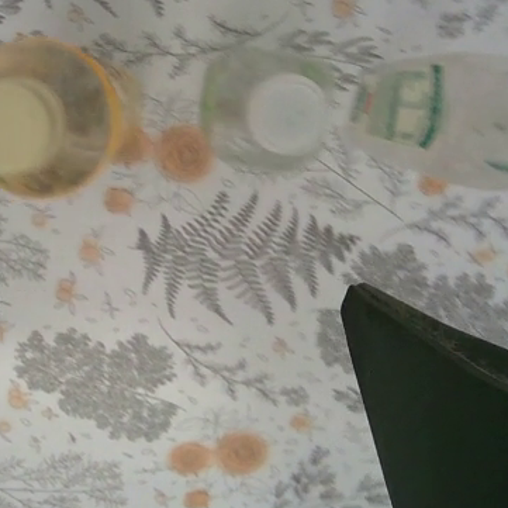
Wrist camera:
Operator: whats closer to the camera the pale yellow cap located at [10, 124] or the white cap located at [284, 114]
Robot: The pale yellow cap.
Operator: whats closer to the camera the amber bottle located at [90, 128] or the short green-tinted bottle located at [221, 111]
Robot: The amber bottle.
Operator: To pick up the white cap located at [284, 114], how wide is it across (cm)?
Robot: ~3.3 centimeters.
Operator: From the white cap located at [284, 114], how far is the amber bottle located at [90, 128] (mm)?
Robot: ~79 millimeters.
